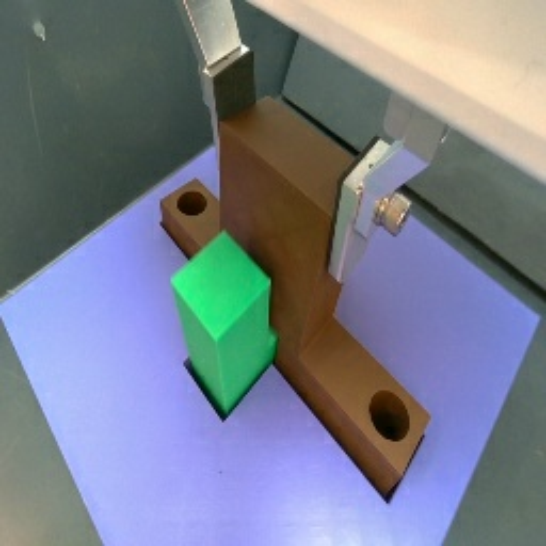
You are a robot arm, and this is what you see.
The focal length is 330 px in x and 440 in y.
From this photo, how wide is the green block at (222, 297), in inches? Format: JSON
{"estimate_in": 1.5}
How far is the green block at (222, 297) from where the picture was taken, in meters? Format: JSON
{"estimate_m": 0.134}
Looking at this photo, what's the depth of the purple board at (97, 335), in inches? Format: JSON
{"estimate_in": 7.3}
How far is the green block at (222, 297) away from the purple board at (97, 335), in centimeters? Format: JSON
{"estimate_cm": 9.4}
